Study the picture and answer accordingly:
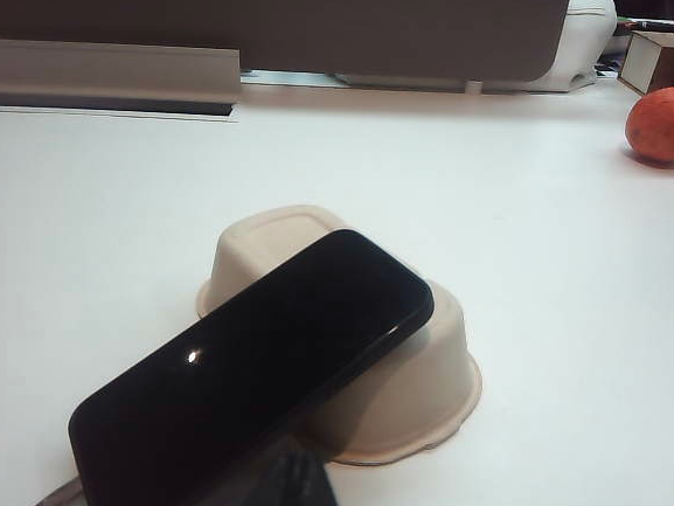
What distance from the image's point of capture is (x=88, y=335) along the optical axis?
0.313m

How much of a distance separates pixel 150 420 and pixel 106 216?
25.3 cm

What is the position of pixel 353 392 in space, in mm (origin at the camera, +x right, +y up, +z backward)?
(7, -62, -237)

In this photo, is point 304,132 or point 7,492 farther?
point 304,132

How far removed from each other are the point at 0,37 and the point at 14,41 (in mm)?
47

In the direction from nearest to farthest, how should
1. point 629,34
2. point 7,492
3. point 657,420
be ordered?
point 7,492 < point 657,420 < point 629,34

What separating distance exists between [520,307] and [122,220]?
0.308m

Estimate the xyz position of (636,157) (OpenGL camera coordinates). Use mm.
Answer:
(322, 103, -570)

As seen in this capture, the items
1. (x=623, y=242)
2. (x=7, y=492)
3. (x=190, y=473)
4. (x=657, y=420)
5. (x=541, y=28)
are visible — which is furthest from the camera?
(x=541, y=28)

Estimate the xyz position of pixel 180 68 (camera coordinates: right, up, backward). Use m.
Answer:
(-0.200, 0.236, -0.693)

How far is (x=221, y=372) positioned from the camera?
0.230 m

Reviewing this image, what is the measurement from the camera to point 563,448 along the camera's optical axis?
10.00 inches

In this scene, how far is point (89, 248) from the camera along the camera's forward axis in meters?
0.392

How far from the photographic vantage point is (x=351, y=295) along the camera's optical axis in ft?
0.793

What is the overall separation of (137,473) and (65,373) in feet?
0.357

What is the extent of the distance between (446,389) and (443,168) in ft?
1.037

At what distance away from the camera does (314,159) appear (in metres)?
0.540

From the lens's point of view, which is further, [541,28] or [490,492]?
[541,28]

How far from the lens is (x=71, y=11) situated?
2.266ft

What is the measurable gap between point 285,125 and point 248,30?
17.0cm

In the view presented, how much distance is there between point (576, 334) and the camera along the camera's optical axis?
12.81 inches

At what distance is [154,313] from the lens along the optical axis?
33.2 cm

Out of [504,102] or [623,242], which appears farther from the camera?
[504,102]
